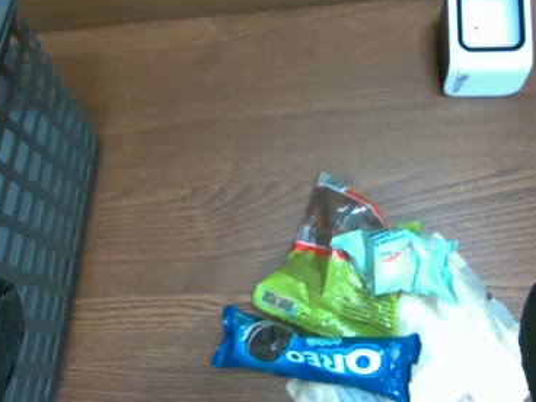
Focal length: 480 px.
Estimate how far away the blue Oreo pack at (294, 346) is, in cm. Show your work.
Actual size: about 17.5 cm
Opposite edges: (224, 333), (410, 368)
Apparent size = sqrt((410 - 224)^2 + (368 - 333)^2) = 189 px
Distance = focal length * actual size / apparent size = 480 * 17.5 / 189 = 44.4 cm
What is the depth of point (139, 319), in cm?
50.8
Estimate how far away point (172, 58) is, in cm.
64.3
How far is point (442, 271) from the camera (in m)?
0.434
